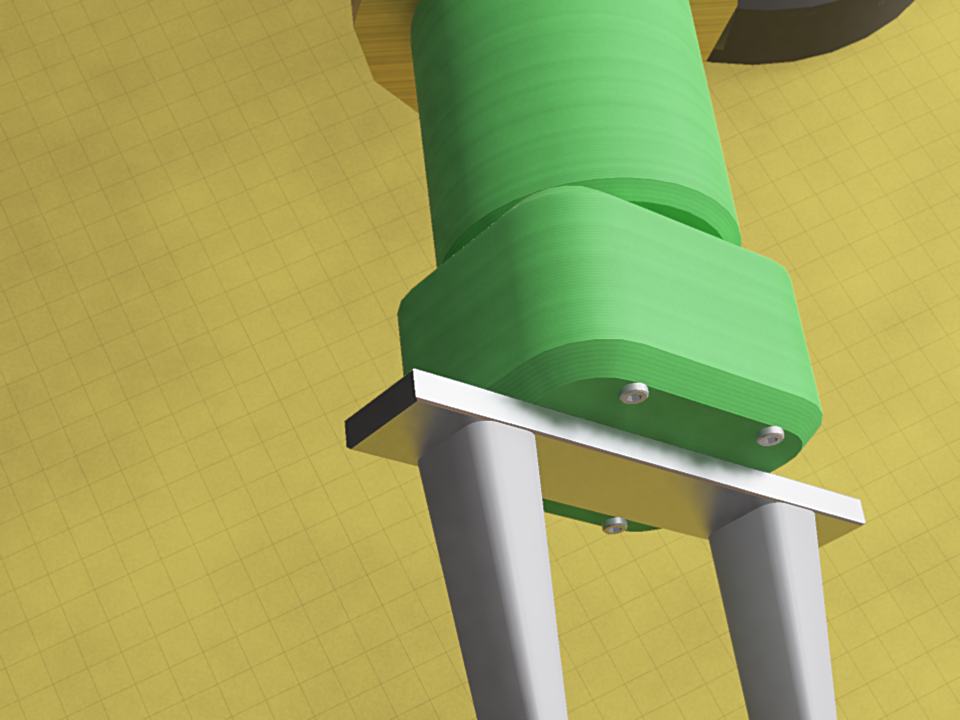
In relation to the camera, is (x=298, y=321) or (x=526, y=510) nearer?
(x=526, y=510)

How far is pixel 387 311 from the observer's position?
47.9cm

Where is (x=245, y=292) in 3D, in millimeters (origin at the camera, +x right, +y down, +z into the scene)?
(-66, -19, 480)

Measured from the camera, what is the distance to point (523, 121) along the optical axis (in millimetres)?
319

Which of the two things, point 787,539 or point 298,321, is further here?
point 298,321

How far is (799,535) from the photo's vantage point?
0.323 meters

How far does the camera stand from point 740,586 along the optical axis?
12.71 inches

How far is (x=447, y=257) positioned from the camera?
0.326 m

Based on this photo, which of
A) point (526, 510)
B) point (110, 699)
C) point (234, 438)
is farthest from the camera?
point (234, 438)

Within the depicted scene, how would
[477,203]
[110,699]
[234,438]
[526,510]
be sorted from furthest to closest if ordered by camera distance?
[234,438] > [110,699] > [477,203] > [526,510]

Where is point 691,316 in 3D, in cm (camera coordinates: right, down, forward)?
(3.7, -0.8, 30.0)

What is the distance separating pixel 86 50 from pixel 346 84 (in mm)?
79

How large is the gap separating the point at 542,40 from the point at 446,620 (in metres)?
0.173

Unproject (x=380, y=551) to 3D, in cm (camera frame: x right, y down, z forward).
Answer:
(-2.6, 5.0, 44.9)

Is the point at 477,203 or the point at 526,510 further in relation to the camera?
the point at 477,203

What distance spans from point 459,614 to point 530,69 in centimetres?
10.7

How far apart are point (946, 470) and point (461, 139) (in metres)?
0.200

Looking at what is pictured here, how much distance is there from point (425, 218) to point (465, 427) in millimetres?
216

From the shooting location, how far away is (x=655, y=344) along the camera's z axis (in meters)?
0.289

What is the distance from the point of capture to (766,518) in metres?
0.322

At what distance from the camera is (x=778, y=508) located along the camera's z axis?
1.059 feet

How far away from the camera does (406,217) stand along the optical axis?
1.614 feet
